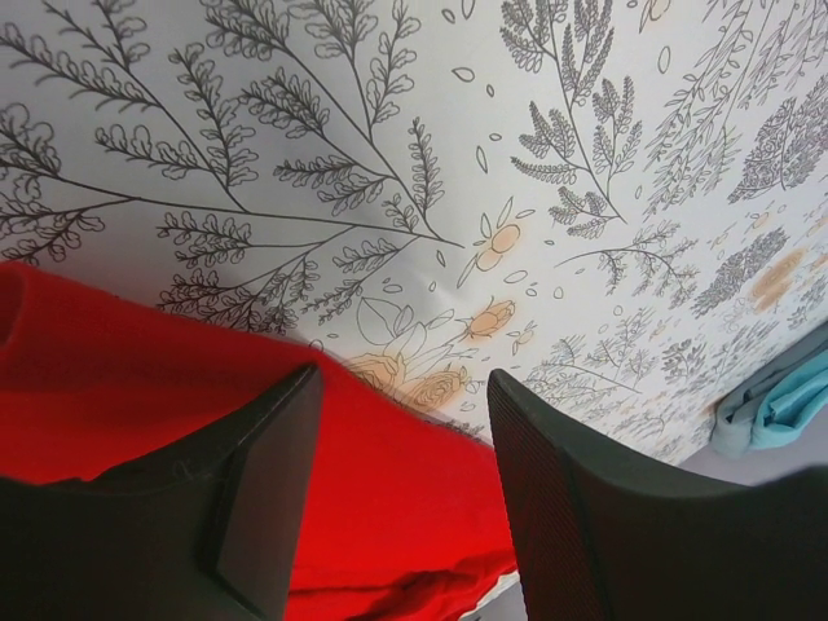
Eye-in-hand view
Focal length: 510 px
(1) Am I, at my fingertips, closer than 3 centimeters to the red cloth at (108, 378)?
Solution: no
